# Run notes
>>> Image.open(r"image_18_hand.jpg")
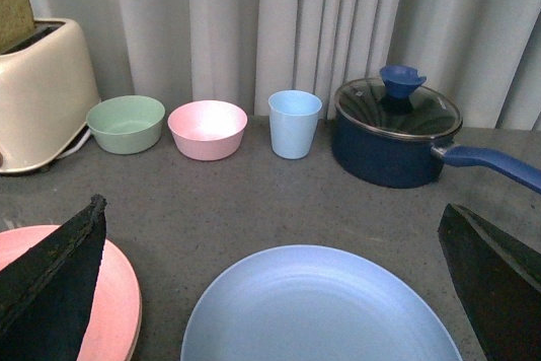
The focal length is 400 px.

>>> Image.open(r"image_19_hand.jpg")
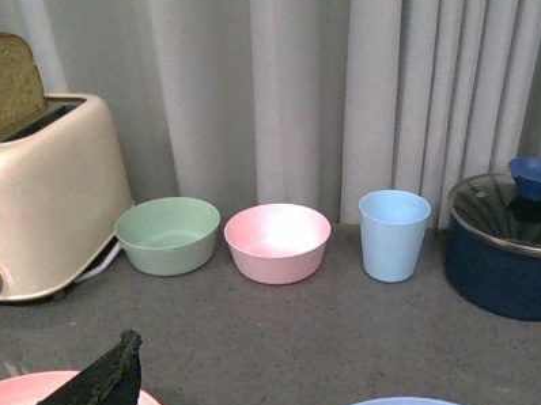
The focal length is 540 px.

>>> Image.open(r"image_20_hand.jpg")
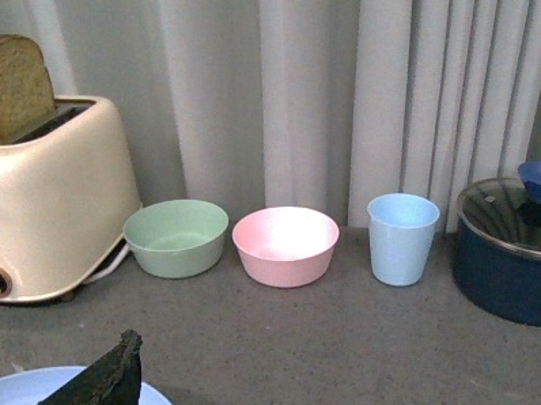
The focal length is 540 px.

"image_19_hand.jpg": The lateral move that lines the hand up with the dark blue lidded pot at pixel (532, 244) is 7.5 inches to the right.
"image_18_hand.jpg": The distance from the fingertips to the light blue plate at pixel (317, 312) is 12.6 inches.
